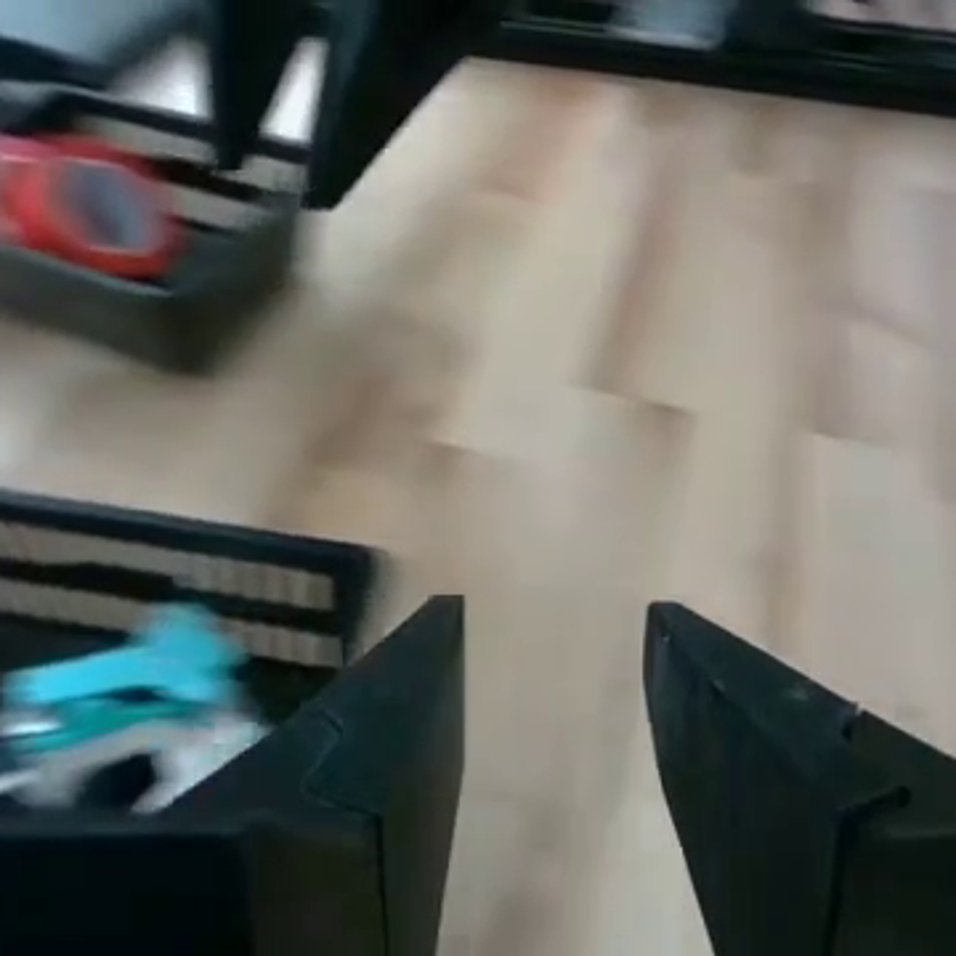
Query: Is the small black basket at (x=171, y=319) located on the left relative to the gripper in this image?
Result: Yep.
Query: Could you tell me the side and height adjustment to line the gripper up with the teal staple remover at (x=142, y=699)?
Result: Go 9.8 cm left and 7.3 cm down.
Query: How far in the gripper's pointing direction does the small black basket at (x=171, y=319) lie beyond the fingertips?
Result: I'd say 22.4 cm.
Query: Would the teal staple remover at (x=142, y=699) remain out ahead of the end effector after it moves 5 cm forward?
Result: Yep.
